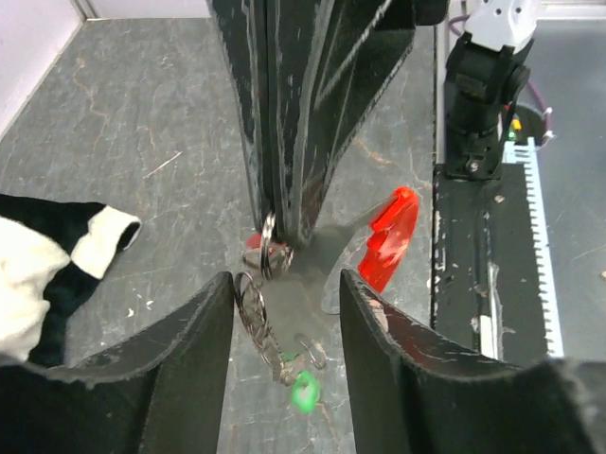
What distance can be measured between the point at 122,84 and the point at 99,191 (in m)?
0.24

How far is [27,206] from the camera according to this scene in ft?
1.47

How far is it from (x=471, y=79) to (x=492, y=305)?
25.9 cm

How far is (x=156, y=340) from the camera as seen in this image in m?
0.08

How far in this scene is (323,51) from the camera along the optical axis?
9.3 cm

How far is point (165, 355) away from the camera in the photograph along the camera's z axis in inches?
3.02

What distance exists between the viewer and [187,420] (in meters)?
0.07

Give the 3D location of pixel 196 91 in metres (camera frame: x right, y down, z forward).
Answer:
(-0.181, -0.230, 0.687)

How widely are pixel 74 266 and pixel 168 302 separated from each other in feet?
0.41

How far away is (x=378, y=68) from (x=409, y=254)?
15.39 inches

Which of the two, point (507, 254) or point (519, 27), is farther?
point (507, 254)

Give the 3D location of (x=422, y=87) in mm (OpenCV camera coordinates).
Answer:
(186, -217, 642)

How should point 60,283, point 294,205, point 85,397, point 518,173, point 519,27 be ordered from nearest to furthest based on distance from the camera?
point 85,397 < point 294,205 < point 519,27 < point 60,283 < point 518,173

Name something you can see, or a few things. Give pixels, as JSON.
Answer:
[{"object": "red fob", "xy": [389, 236]}, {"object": "hanging chain", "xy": [257, 312]}, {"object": "green-headed key", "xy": [304, 390]}, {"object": "keyring", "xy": [265, 253]}]

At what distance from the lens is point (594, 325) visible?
17.04 inches

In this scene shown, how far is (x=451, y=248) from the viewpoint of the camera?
19.48 inches

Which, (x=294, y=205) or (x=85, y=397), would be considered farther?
(x=294, y=205)

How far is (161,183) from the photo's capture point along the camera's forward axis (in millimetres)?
589
